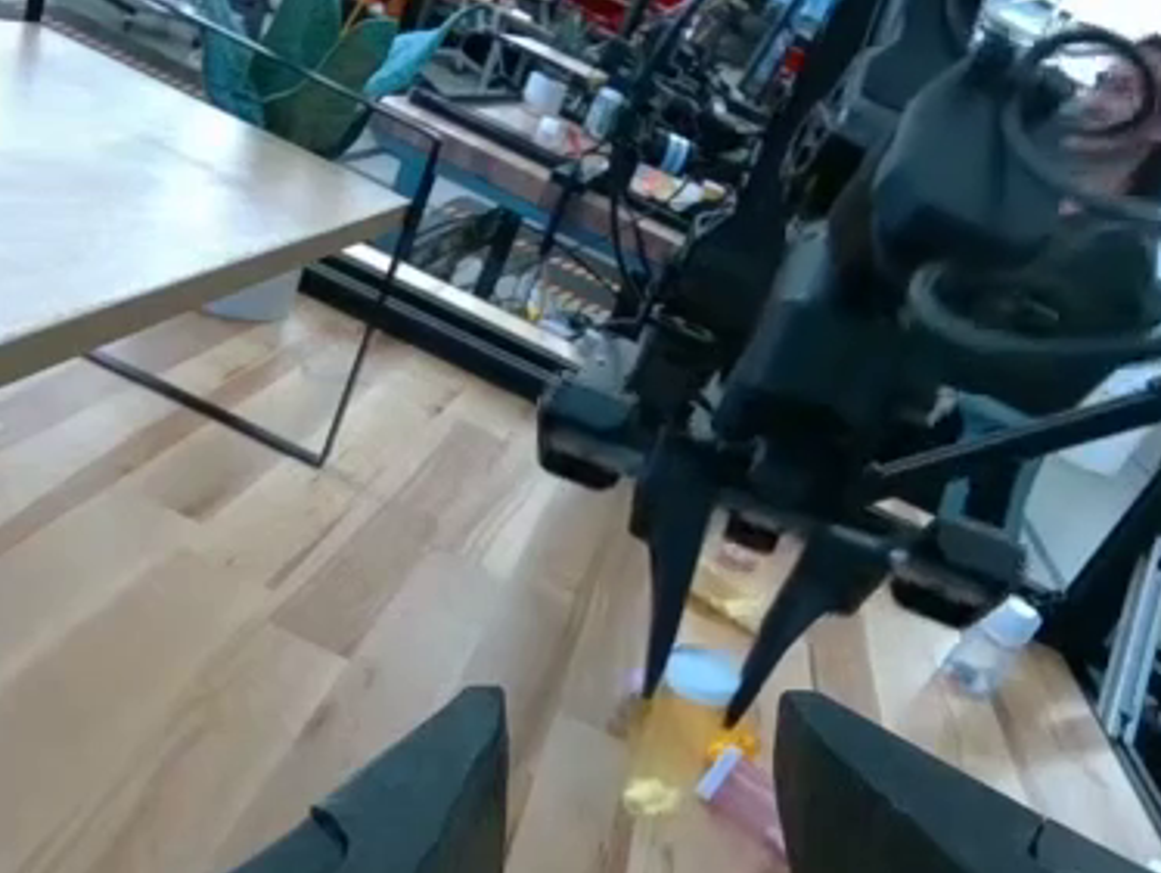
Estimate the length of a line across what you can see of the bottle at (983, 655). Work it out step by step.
True span ≈ 6.8 cm
Edge pixels: (960, 688), (1023, 600)
Span in the image = √((1023 - 960)² + (688 - 600)²) = 108 px
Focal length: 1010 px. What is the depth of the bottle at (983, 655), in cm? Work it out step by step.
Distance from the camera = focal length × true span / span in the image = 1010 × 6.8 / 108 = 63.6 cm
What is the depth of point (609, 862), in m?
0.374
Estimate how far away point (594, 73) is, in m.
2.153
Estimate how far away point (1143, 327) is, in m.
0.318
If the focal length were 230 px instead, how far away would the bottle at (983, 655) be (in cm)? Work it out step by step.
Distance from the camera = focal length × true span / span in the image = 230 × 6.8 / 108 = 14.5 cm
